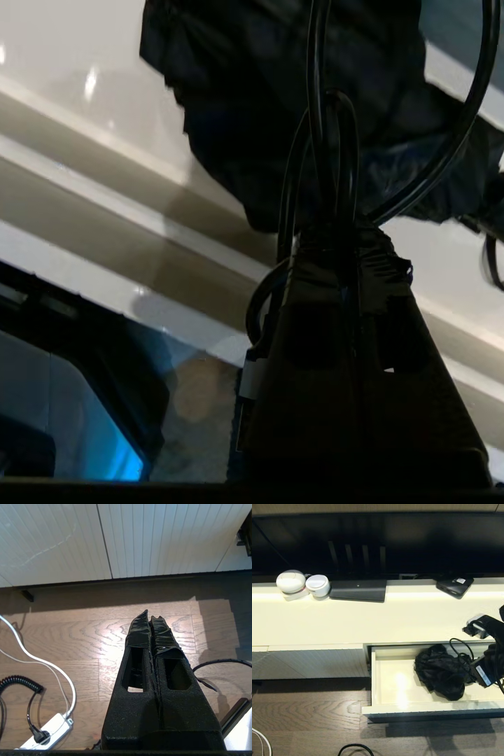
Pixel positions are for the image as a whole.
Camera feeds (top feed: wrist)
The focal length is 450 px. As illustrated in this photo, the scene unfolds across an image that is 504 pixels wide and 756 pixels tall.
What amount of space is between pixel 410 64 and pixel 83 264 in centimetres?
18.2

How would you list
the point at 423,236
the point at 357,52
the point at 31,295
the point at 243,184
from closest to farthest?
the point at 357,52
the point at 243,184
the point at 423,236
the point at 31,295

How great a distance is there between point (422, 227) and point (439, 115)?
0.381 ft

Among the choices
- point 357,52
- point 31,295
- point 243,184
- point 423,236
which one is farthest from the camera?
point 31,295

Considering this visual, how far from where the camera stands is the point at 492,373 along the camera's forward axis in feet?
0.993

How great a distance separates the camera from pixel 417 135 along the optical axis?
0.215 metres

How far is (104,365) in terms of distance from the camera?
44.4 centimetres

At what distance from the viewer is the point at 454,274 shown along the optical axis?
12.78 inches

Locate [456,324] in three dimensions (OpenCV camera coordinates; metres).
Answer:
(0.162, 0.057, 0.342)

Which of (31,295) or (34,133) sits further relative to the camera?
(31,295)

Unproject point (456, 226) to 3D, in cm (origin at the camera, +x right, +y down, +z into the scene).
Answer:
(14.7, -1.8, 31.0)

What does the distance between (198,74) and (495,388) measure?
0.890 feet

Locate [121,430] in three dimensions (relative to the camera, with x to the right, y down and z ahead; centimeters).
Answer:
(-12.6, 17.5, 45.4)

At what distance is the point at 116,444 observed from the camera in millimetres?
457

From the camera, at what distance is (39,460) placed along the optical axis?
1.543ft

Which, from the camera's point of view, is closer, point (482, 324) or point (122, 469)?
point (482, 324)

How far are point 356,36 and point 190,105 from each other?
90 millimetres

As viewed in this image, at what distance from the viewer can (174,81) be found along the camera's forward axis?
23.8 cm

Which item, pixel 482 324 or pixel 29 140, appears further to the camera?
pixel 482 324

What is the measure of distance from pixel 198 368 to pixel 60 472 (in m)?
0.253

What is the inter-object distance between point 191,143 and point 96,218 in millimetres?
67

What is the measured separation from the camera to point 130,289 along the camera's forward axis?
22.5cm

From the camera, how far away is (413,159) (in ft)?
0.721
